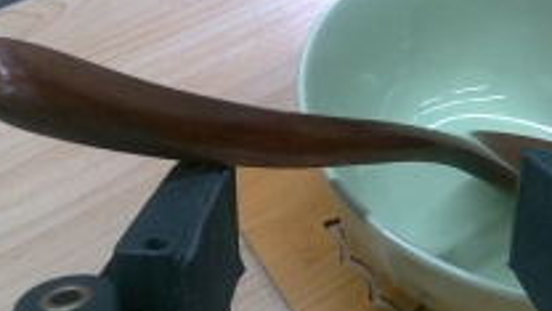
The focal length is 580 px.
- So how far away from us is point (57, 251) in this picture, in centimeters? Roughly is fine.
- Roughly 20 cm.
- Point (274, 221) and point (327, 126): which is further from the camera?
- Point (274, 221) lies farther out.
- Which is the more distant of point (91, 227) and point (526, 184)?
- My answer is point (91, 227).
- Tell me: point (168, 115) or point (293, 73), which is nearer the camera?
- Looks like point (168, 115).
